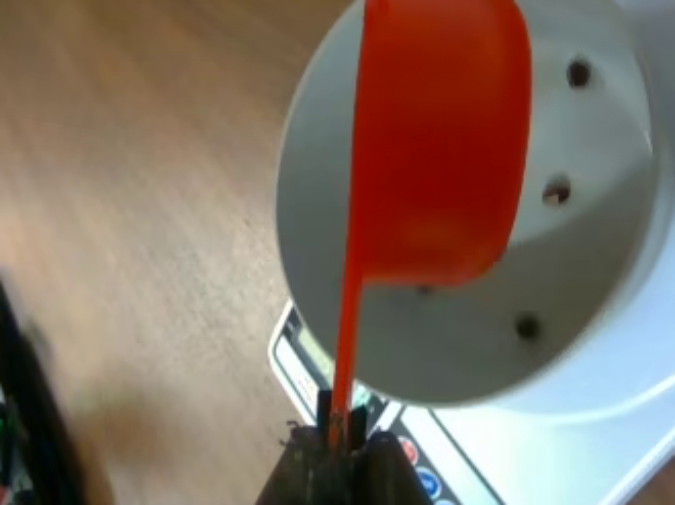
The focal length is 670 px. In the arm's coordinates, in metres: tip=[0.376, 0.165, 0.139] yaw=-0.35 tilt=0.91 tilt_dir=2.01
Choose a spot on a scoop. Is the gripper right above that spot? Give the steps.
Scoop: at (440, 107)
Going straight down, the gripper lands at: (638, 403)
Gap right in the picture ≈ 0.012 m (as if seen from straight overhead; perspective puts the point's pixel left of the landing spot)
Gap up in the picture ≈ 0.051 m
Picture right, in the arm's axes = (cos(yaw), sin(yaw)) = (cos(-0.35), sin(-0.35)) = (0.939, -0.343)
Picture up, in the arm's axes = (-sin(yaw), cos(yaw)) = (0.343, 0.939)
Move = gap right × picture right + gap up × picture up = 0.012 × (0.939, -0.343) + 0.051 × (0.343, 0.939) = (0.029, 0.044) m
Target = tip + move = (0.376, 0.165) + (0.029, 0.044) = (0.405, 0.209) m
Distance to move = √(0.029² + 0.044²) = 0.053 m
Lined up (within 0.02 m)? 0.053 ≥ 0.02, so no
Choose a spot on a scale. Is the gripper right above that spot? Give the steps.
Scale: at (547, 373)
Going straight down, the gripper lands at: (638, 403)
Gap right in the picture ≈ -0.001 m
Gap up in the picture ≈ 0.010 m
Picture right, in the arm's axes = (cos(yaw), sin(yaw)) = (cos(-0.35), sin(-0.35)) = (0.939, -0.343)
Picture up, in the arm's axes = (-sin(yaw), cos(yaw)) = (0.343, 0.939)
Move = gap right × picture right + gap up × picture up = -0.001 × (0.939, -0.343) + 0.010 × (0.343, 0.939) = (0.002, 0.010) m
Target = tip + move = (0.376, 0.165) + (0.002, 0.010) = (0.378, 0.175) m
Distance to move = √(0.002² + 0.010²) = 0.010 m
Lined up (within 0.02 m)? 0.010 < 0.02, so yes
